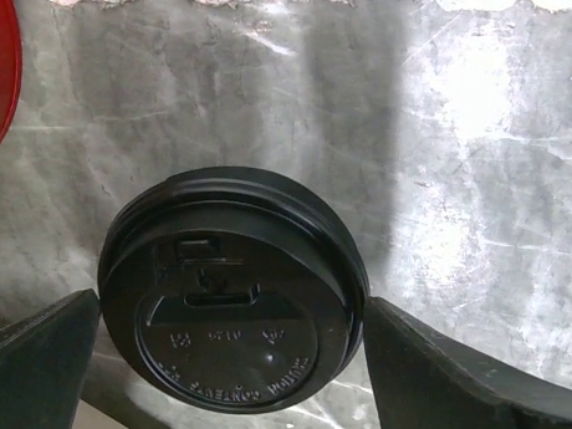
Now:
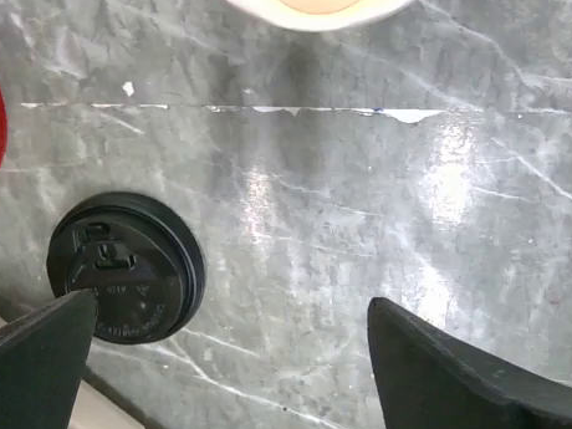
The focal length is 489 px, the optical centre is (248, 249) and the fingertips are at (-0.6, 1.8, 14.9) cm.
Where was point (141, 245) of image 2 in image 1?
[272, 267]
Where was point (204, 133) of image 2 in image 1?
[418, 55]
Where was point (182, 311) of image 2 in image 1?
[339, 367]
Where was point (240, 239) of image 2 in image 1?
[451, 248]
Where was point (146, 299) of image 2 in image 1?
[276, 349]
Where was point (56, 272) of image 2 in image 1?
[118, 313]
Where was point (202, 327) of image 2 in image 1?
[357, 376]
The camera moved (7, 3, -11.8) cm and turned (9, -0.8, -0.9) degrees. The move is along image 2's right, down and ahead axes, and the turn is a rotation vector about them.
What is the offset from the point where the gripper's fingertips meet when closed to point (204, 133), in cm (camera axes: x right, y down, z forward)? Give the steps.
In image 1: (418, 55)
Lens distortion: small
Corrected for the turn = (418, 55) rotated by (-9, 0.8, 0.9) degrees = (420, 141)
Shift in x = 420 - 204 = 216 px
Pixels from centre = 420 - 248 = 172 px
Depth = (focal length × move right - pixels from centre × move ahead) / shift = (489 × 7 - 172 × (-11.8)) / 216 = (3423 - (-2029.6)) / 216 = 5452.6 / 216 = 25.2 cm
Right of the camera = (x - centre x) × depth / focal length = (204 - 248) × 25.2 / 489 = -2.3 cm
Down from the camera = (y - centre y) × depth / focal length = (133 - 249) × 25.2 / 489 = -6.0 cm
From the fingertips = (right, down, depth) - fingertips = (-2.3, -6.0, 25.2) - (-0.6, 1.8, 14.9) = (-1.7, -7.8, 10.3) cm
Between the fingers? no
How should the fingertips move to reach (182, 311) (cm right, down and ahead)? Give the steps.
In image 1: (339, 367)
Lens distortion: small
Corrected for the turn = (339, 367) rotated by (-9, 0.8, 0.9) degrees = (349, 454)
Shift in x = 349 - 182 = 167 px
Pixels from centre = 349 - 248 = 101 px
Depth = (focal length × move right - pixels from centre × move ahead) / shift = (489 × 7 - 101 × (-11.8)) / 167 = (3423 - (-1191.8)) / 167 = 4614.8 / 167 = 27.6 cm
Right of the camera = (x - centre x) × depth / focal length = (182 - 248) × 27.6 / 489 = -3.7 cm
Down from the camera = (y - centre y) × depth / focal length = (311 - 249) × 27.6 / 489 = 3.5 cm
From the fingertips = (right, down, depth) - fingertips = (-3.7, 3.5, 27.6) - (-0.6, 1.8, 14.9) = (-3.1, 1.7, 12.7) cm
Between the fingers? no
